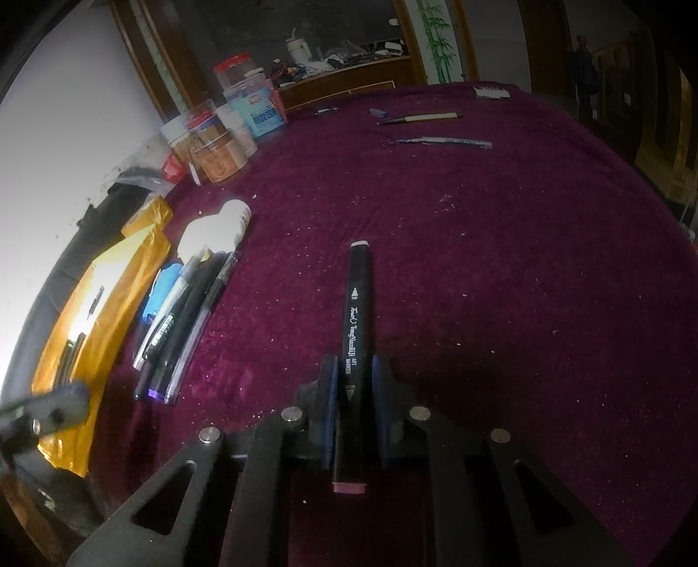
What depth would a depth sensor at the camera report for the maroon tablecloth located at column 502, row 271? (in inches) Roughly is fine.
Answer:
6
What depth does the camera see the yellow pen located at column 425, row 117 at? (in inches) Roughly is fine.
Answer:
13
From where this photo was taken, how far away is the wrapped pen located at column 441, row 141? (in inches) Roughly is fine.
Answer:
11
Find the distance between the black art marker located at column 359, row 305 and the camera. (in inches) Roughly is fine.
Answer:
6
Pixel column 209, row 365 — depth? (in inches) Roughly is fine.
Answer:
6
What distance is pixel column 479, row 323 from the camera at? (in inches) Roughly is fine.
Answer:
5
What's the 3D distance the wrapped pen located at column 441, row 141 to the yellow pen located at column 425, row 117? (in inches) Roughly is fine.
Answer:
4
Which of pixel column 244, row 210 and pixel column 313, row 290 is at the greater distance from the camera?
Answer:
pixel column 244, row 210
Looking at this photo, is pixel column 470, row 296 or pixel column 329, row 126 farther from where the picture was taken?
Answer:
pixel column 329, row 126
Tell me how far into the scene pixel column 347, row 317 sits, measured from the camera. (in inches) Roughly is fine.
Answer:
5
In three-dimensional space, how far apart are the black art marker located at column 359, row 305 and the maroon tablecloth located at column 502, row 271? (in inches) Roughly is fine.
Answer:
3
